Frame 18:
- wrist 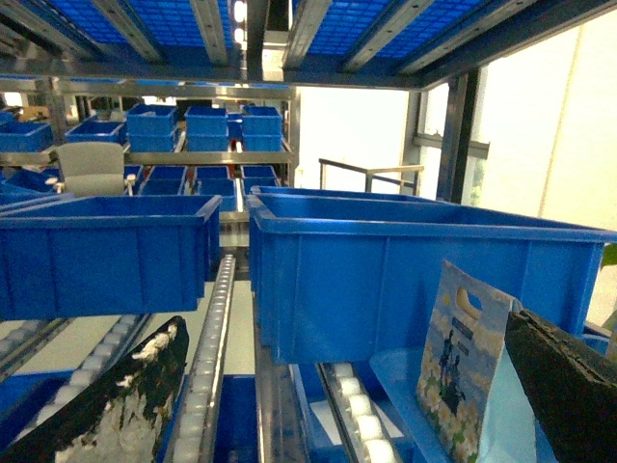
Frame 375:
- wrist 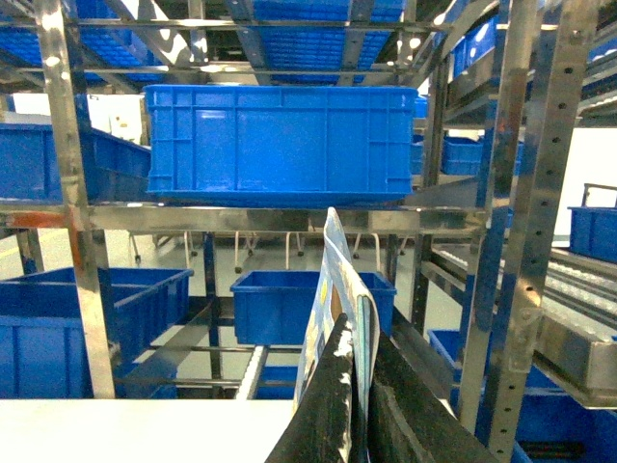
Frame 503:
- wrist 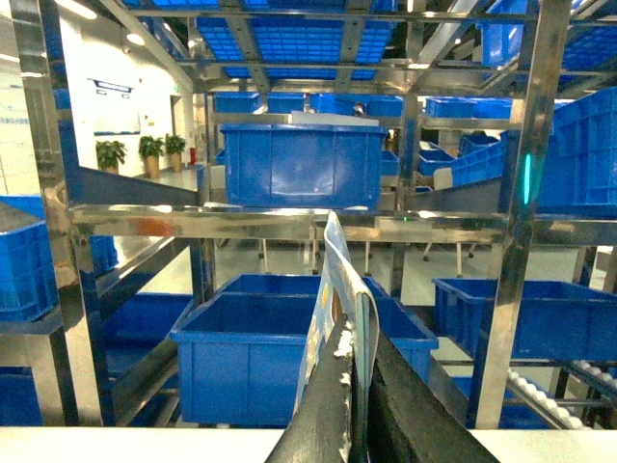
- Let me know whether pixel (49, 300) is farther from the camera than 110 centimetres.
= no
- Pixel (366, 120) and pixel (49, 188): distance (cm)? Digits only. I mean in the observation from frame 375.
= 75.5
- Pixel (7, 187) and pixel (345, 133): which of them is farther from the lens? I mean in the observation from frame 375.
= pixel (7, 187)
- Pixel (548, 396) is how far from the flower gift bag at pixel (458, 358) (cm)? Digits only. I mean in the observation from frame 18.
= 26.7
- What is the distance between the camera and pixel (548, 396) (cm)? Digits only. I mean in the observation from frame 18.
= 8.5
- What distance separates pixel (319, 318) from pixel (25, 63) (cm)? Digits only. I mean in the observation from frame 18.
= 86.4
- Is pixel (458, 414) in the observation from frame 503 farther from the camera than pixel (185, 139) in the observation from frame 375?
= yes
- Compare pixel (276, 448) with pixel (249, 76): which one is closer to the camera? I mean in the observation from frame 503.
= pixel (276, 448)
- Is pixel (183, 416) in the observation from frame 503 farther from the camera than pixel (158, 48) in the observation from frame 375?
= no
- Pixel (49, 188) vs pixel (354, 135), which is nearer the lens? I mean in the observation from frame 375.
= pixel (354, 135)
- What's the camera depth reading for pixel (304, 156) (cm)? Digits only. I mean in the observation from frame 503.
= 80.8
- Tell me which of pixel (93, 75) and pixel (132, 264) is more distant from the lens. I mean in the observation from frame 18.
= pixel (93, 75)
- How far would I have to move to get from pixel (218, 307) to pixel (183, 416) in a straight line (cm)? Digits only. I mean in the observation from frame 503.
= 28.5
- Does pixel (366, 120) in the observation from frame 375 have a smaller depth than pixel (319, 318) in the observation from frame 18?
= no
